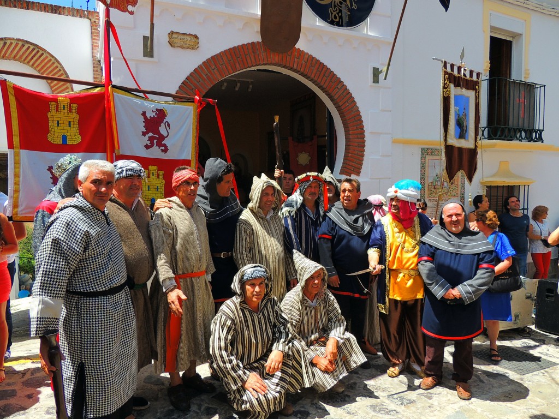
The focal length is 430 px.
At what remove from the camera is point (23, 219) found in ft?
11.6

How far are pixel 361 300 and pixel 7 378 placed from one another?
3.01 m

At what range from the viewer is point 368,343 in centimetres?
405

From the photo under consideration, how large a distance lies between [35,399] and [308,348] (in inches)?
80.4

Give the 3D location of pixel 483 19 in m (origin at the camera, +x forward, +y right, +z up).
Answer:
(7.38, 3.54, 3.30)

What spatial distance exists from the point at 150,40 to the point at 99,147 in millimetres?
1532

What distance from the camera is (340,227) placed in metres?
3.68

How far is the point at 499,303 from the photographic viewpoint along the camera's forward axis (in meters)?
4.01

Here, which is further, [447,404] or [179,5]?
[179,5]

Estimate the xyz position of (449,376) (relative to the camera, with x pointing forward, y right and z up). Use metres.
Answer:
(3.59, 1.43, -1.41)

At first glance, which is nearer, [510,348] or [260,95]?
[510,348]

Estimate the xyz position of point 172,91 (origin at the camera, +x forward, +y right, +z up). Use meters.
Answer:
(4.93, -1.24, 1.37)

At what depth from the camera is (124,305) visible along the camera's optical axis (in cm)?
248

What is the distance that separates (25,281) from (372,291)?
554 centimetres

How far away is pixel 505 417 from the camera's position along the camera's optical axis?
2.97 meters

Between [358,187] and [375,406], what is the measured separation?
1766mm

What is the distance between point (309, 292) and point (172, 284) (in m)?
1.07

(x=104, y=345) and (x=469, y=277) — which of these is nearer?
(x=104, y=345)

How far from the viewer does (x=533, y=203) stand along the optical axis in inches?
327

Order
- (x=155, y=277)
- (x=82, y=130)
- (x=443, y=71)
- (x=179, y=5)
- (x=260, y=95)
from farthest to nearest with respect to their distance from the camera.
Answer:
(x=260, y=95)
(x=443, y=71)
(x=179, y=5)
(x=82, y=130)
(x=155, y=277)

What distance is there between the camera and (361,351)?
3324 millimetres

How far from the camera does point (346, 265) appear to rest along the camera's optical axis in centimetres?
366

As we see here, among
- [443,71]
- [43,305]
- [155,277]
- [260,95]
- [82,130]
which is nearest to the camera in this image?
[43,305]
